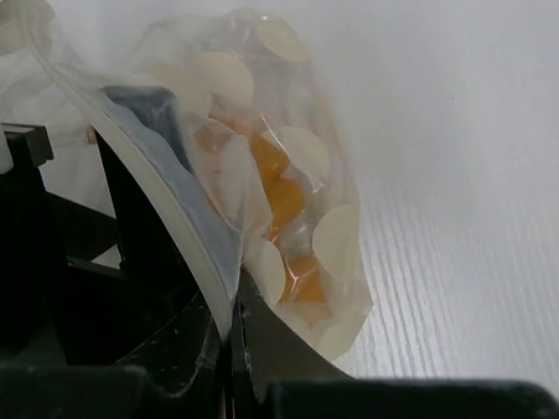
est. distance the zip-top bag @ (309, 145) to the spot at pixel (340, 306):
8.1 centimeters
sensor-to-zip-top bag @ (309, 145) distance:
24.7 centimeters
est. distance the spot at pixel (417, 132) to the spot at pixel (422, 94):
2.0 centimeters
Euclidean distance the spot at pixel (278, 165) to the spot at pixel (215, 82):
5.4 centimeters
camera depth of the spot at pixel (278, 165):
23.8 centimeters
